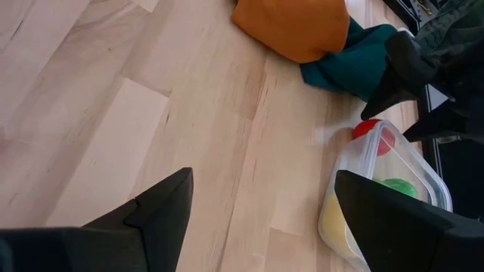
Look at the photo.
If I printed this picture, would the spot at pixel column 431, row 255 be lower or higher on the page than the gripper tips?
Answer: Lower.
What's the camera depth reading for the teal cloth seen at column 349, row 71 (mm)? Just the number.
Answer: 339
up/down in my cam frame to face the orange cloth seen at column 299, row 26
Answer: up
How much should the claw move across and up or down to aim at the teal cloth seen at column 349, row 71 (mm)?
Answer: right by 138, up by 24
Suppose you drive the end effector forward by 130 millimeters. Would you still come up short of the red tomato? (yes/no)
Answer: Yes.
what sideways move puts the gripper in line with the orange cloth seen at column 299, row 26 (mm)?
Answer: right by 58
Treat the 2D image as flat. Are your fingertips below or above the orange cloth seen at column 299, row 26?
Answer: Below.
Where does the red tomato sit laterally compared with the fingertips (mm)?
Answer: right by 176
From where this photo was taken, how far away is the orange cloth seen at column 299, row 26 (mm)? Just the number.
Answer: 290
